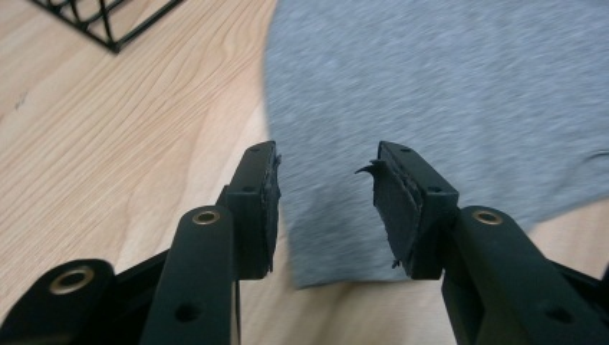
Query: In this picture, how far from the camera is point (437,69)? Round it.
Result: About 16 centimetres.
Query: Estimate the true distance between point (437,69) and point (165,214). Round it.
Result: About 15 centimetres.
Query: Can you tell if point (303,306) is closer to the camera than point (282,101)?
Result: Yes.
